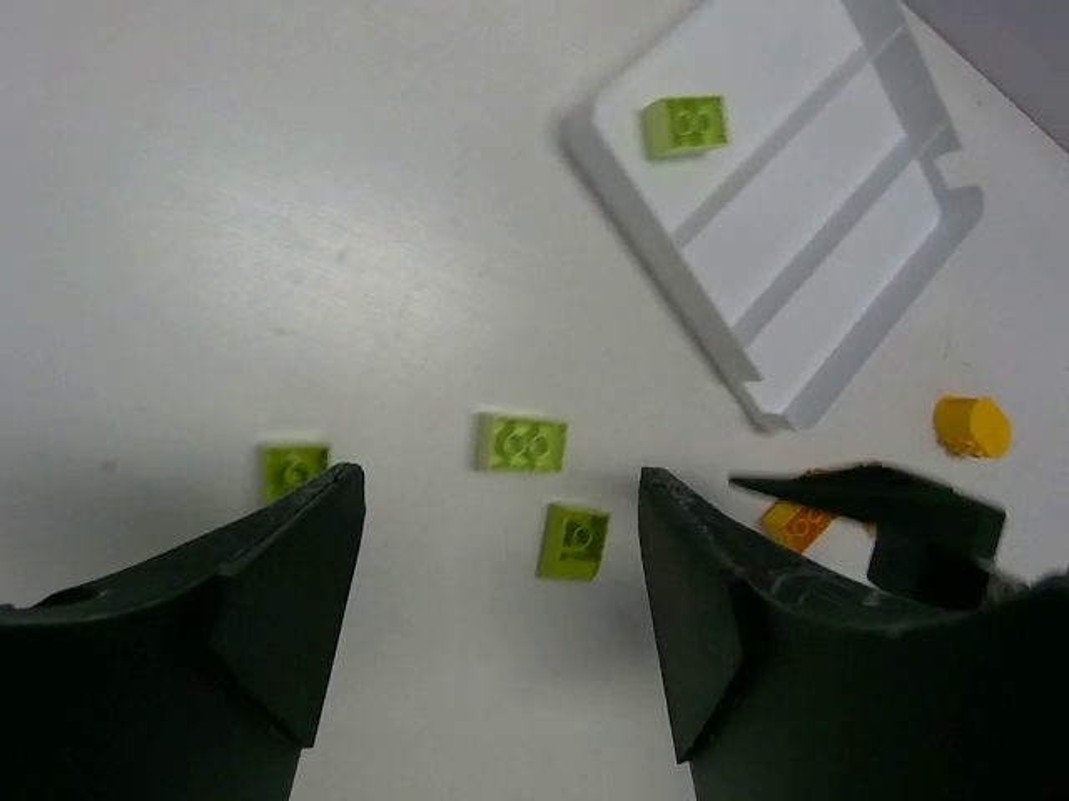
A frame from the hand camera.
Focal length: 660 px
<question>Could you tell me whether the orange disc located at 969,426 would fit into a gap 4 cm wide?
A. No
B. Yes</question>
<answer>A.</answer>
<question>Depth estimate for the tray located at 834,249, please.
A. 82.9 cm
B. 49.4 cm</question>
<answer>B.</answer>
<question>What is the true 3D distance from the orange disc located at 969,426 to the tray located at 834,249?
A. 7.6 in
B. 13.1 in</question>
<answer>A.</answer>
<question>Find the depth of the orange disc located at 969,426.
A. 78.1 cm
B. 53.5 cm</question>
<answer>B.</answer>
